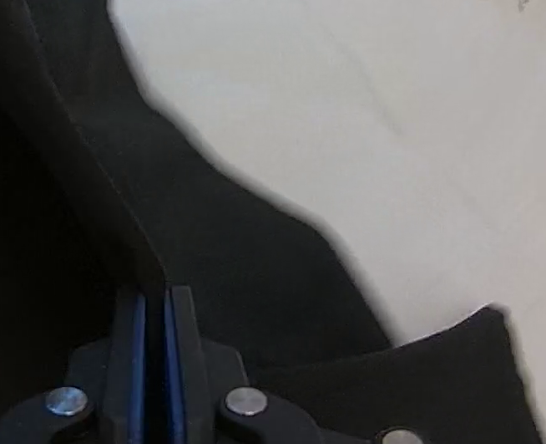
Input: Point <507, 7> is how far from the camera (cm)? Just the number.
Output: 65.9
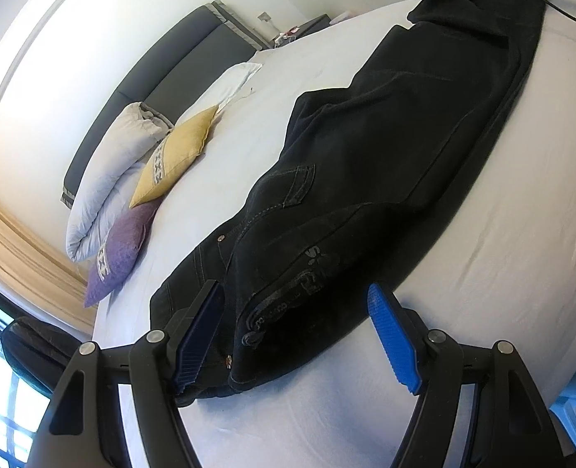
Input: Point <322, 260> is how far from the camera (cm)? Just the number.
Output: 14.6
